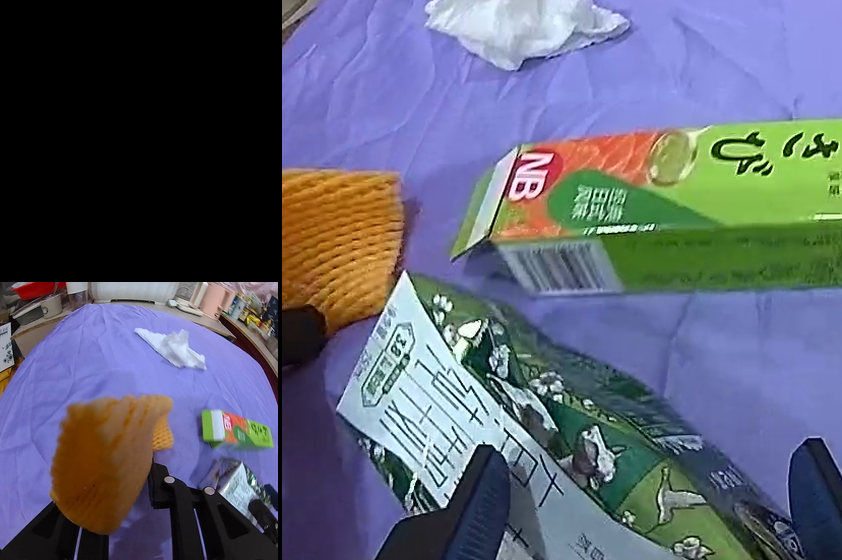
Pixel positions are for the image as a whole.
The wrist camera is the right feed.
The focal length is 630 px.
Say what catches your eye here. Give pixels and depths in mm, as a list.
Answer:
- green wasabi box (746,210): 157 mm
- crushed green-and-white milk carton (585,515): 112 mm
- crumpled white tissue (522,12): 278 mm

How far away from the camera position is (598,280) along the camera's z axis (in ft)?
0.630

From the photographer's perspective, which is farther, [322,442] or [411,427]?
[322,442]

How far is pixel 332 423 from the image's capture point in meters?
0.211

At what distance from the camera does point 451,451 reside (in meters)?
0.135

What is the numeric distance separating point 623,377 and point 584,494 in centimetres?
4.0

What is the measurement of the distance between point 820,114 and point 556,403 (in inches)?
5.79

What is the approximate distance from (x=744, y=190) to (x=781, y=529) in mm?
89

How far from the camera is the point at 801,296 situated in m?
0.169

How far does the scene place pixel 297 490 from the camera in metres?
0.202

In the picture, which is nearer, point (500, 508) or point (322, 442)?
point (500, 508)

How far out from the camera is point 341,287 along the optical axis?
0.750 ft

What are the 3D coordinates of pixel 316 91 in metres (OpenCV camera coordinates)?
(-0.161, -0.121, 0.374)

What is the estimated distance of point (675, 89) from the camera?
0.239 metres

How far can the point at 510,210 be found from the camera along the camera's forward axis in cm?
19.2

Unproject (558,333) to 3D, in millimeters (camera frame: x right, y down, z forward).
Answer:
(-1, 17, 194)

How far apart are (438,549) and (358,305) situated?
0.160 metres

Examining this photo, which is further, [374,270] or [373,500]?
[374,270]
